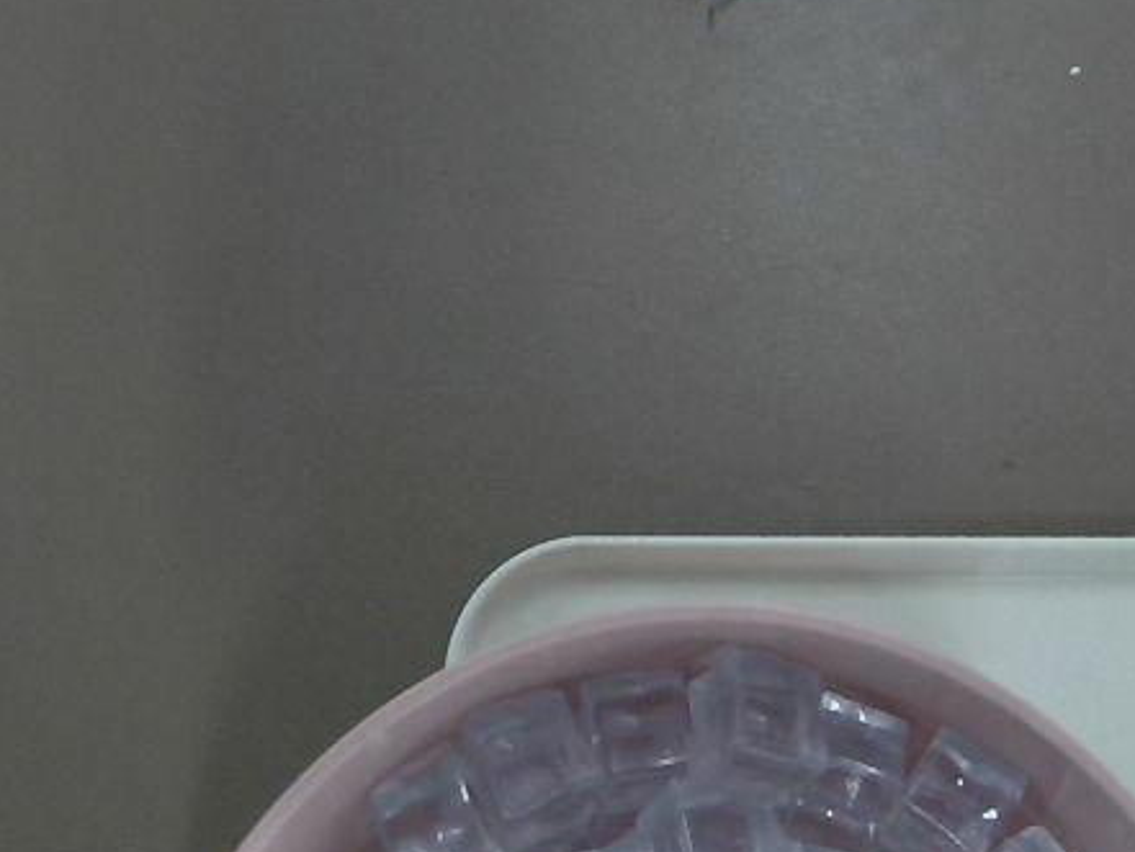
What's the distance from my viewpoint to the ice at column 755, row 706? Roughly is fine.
24 cm
